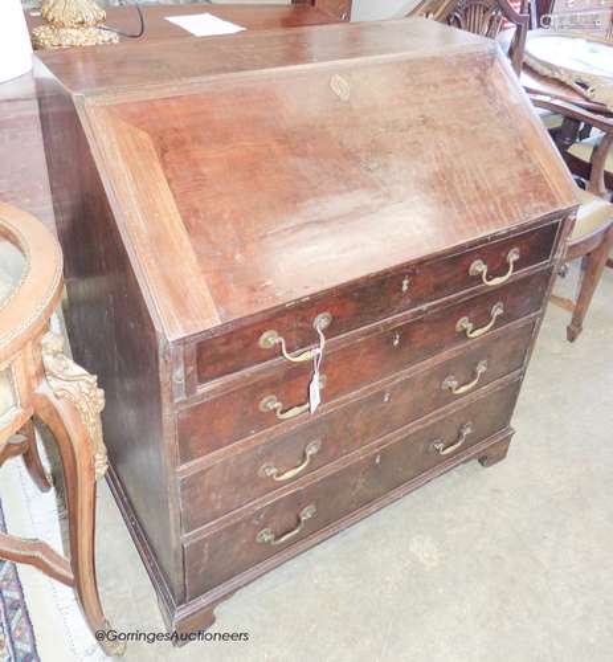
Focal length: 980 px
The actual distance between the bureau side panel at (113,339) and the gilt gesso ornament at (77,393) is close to 0.2 m.
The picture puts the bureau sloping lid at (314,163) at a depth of 1.8 m.
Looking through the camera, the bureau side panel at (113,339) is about 1.8 m away.
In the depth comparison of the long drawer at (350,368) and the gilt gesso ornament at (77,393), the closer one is the gilt gesso ornament.
